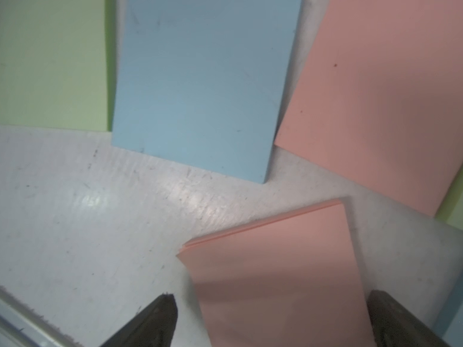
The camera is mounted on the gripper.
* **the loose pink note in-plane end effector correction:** Right by 0.006 meters / up by 0.010 meters
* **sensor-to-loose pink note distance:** 0.093 meters
